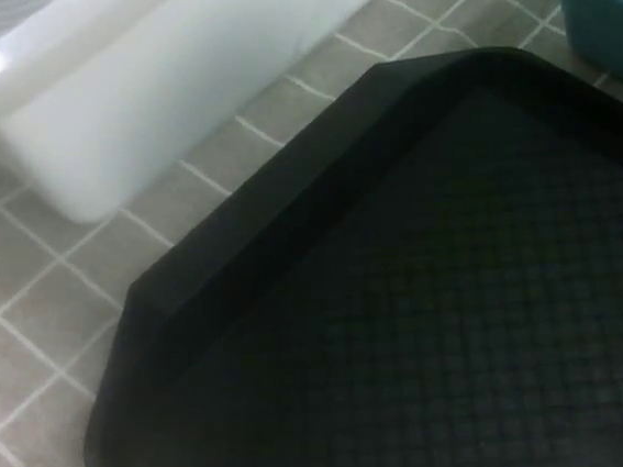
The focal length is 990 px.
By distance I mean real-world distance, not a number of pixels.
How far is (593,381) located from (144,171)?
23.5 cm

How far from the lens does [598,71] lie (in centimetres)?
52.3

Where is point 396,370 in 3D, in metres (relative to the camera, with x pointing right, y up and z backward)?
(0.037, -0.061, -0.438)

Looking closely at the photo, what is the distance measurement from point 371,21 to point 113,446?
0.269m

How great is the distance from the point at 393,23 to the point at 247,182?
14.4 centimetres

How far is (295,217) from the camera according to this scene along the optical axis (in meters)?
0.472

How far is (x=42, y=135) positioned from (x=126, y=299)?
0.078m

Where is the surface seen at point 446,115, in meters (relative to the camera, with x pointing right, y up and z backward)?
(0.070, 0.061, -0.512)

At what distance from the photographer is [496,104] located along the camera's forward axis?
1.684 feet

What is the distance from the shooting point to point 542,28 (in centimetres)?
54.1

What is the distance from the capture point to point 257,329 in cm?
45.7

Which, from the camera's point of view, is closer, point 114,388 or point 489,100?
point 114,388

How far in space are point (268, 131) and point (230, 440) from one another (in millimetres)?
168

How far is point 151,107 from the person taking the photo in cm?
46.8

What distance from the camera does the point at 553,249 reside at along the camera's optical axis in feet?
1.520

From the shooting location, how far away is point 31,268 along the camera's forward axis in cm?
48.9

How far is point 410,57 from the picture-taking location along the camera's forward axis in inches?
21.14

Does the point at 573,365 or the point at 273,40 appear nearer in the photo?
the point at 573,365

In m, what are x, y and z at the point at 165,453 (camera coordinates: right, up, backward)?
(-0.061, -0.093, -0.430)

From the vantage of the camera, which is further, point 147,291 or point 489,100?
point 489,100

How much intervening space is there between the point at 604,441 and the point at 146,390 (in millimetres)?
197
